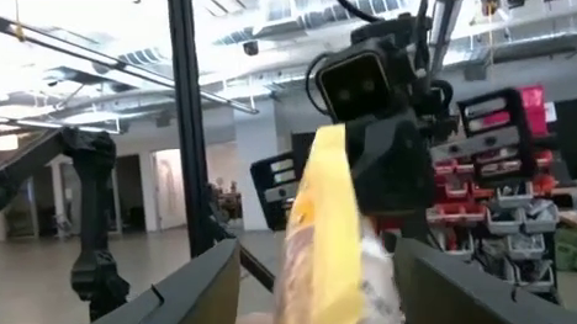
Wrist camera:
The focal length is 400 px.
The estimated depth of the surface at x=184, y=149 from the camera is 0.7 meters.
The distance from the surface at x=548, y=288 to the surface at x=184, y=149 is 2.0 meters.
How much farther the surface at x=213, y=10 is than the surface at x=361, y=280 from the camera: 4.0 meters.
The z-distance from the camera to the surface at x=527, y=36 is 4.4 meters.
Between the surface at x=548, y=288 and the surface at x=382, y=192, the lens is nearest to the surface at x=382, y=192.
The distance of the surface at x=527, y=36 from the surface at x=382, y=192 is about 5.1 meters.
